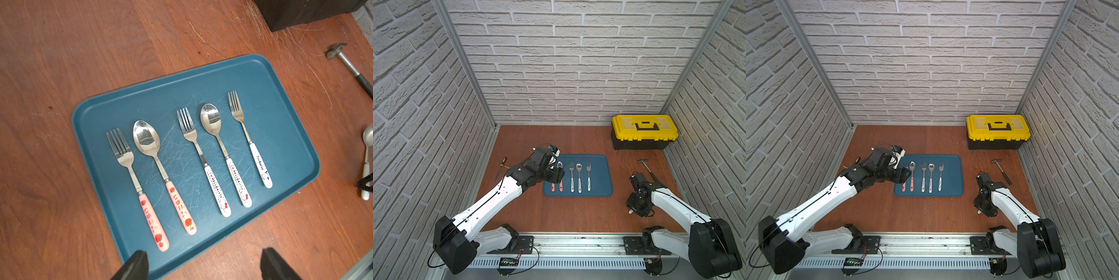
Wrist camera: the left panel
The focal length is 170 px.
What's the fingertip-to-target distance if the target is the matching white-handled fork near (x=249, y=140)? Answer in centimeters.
Straight-line range from the fingertips to the matching white-handled fork near (x=249, y=140): 24.9 centimetres.
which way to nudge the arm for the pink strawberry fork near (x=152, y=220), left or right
To reach the pink strawberry fork near (x=152, y=220), the hand has to go left.
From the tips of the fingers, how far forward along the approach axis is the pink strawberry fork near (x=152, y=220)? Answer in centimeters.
The gripper's remaining advance to be level with the pink strawberry fork near (x=152, y=220) is 11.7 centimetres.
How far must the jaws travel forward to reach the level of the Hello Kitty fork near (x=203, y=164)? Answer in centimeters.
The forward distance from the fingertips along the gripper's pointing direction to the Hello Kitty fork near (x=203, y=164) is 18.7 centimetres.
